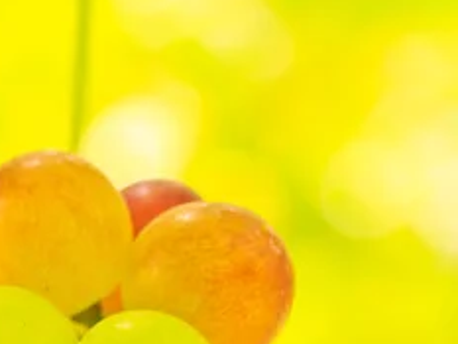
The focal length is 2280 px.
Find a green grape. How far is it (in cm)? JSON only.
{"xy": [52, 229], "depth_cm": 31.5}
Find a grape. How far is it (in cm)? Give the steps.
Position in the image: (215, 276)
Edge pixels: (142, 232), (286, 317)
Span in the image = sqrt((286 - 142)^2 + (317 - 232)^2) = 167 px
True span ≈ 2.3 cm
Depth = focal length * true span / span in the image = 2280 * 2.3 / 167 = 31.4 cm
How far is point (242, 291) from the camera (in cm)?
31.6
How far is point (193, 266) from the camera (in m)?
0.314
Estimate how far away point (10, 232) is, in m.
0.317
